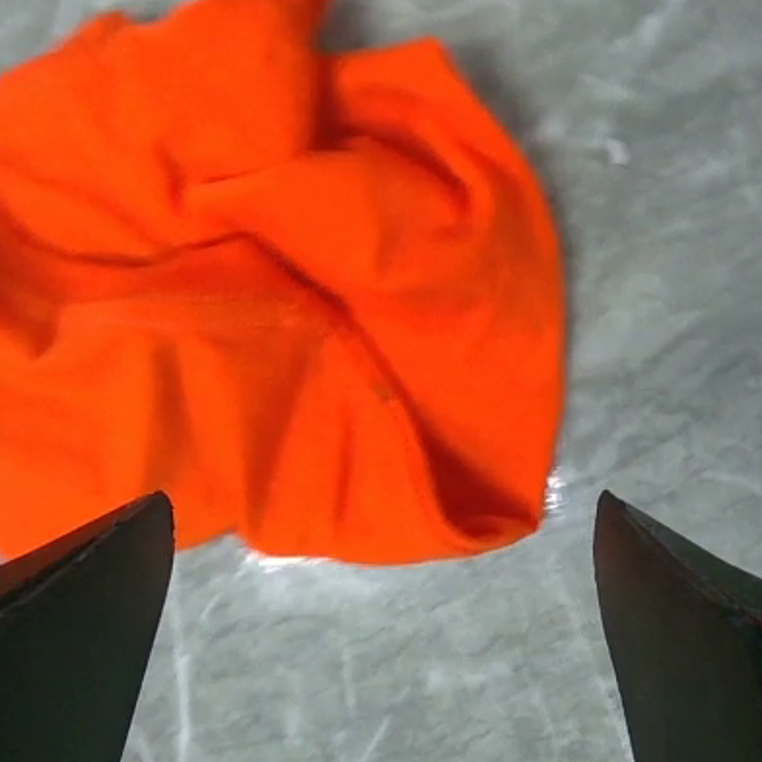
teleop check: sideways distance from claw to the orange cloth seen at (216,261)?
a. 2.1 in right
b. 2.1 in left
b
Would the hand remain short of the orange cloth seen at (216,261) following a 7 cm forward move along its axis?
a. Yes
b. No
a
